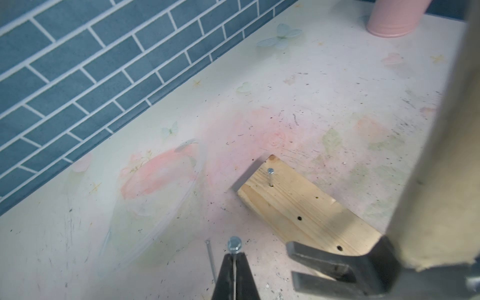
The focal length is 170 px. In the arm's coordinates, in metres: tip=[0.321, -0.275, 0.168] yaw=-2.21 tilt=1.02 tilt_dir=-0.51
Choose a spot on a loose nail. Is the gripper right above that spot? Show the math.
Loose nail: at (211, 257)
Where the gripper would land: (258, 262)
Error right in the picture ≈ -0.068 m
Error up in the picture ≈ 0.007 m
Picture right, in the arm's axes = (cos(yaw), sin(yaw)) = (cos(-2.21), sin(-2.21)) = (-0.597, -0.803)
Picture up, in the arm's axes = (-sin(yaw), cos(yaw)) = (0.803, -0.597)
Move = error right · picture right + error up · picture up = -0.068 · (-0.597, -0.803) + 0.007 · (0.803, -0.597) = (0.046, 0.050) m
New position = tip + move = (0.321, -0.275) + (0.046, 0.050) = (0.367, -0.225) m
Length of the move = √(0.046² + 0.050²) = 0.068 m
Lined up (within 0.02 m)? 0.068 ≥ 0.02, so no
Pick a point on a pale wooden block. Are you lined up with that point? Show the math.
Pale wooden block: at (299, 205)
Where the gripper would land: (258, 262)
Error right in the picture ≈ 0.059 m
Error up in the picture ≈ 0.058 m
Picture right, in the arm's axes = (cos(yaw), sin(yaw)) = (cos(-2.21), sin(-2.21)) = (-0.597, -0.803)
Picture up, in the arm's axes = (-sin(yaw), cos(yaw)) = (0.803, -0.597)
Move = error right · picture right + error up · picture up = 0.059 · (-0.597, -0.803) + 0.058 · (0.803, -0.597) = (0.011, -0.082) m
New position = tip + move = (0.321, -0.275) + (0.011, -0.082) = (0.332, -0.357) m
Length of the move = √(0.011² + (-0.082)²) = 0.083 m
Lined up (within 0.02 m)? 0.083 ≥ 0.02, so no
